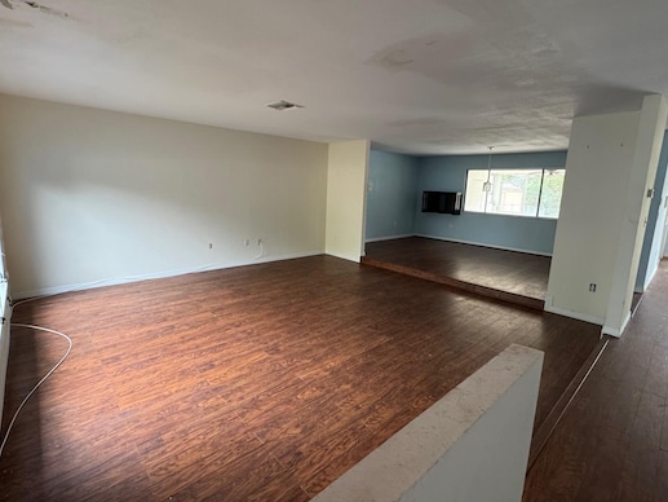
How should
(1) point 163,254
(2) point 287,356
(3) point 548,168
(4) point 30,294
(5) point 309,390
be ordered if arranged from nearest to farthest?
(5) point 309,390 → (2) point 287,356 → (4) point 30,294 → (1) point 163,254 → (3) point 548,168

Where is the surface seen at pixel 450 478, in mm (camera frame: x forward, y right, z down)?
(964, 323, 635)

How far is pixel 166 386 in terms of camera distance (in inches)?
96.6

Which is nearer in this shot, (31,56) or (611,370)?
(31,56)

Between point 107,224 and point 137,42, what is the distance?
3165 mm

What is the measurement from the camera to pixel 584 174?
3.94 metres

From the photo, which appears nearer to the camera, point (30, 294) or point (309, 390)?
point (309, 390)

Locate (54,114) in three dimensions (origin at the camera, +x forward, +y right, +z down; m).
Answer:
(3.81, -3.39, -1.65)

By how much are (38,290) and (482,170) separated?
28.9 feet

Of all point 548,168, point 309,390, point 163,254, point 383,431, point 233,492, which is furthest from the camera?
point 548,168

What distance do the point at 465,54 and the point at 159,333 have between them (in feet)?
11.5

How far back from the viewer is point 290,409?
7.51 feet

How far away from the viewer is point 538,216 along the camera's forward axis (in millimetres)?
7592

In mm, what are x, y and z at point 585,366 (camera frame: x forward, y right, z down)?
(3072, 2235, 1026)

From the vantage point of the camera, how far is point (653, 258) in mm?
5631

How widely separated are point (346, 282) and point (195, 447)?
3519mm

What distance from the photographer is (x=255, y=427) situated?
211 cm

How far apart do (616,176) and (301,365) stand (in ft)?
12.9

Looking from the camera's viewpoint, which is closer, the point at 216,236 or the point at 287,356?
the point at 287,356

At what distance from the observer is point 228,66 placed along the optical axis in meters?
2.39

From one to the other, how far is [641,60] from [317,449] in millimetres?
3168

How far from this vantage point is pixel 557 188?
7.30 m

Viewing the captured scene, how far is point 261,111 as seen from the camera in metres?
3.93
